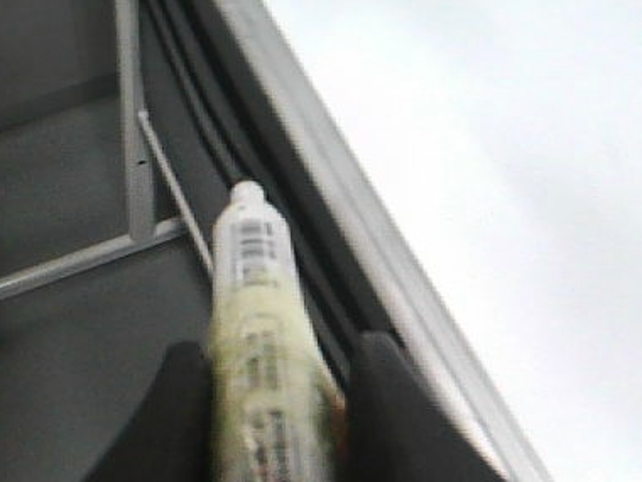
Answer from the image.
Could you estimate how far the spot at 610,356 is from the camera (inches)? roughly 11.3 in
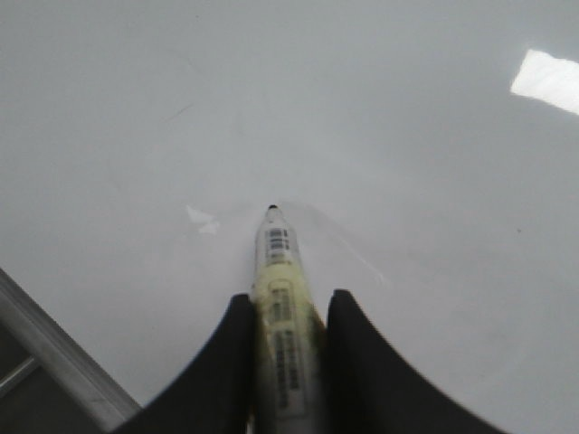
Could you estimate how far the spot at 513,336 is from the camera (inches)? roughly 6.2 in
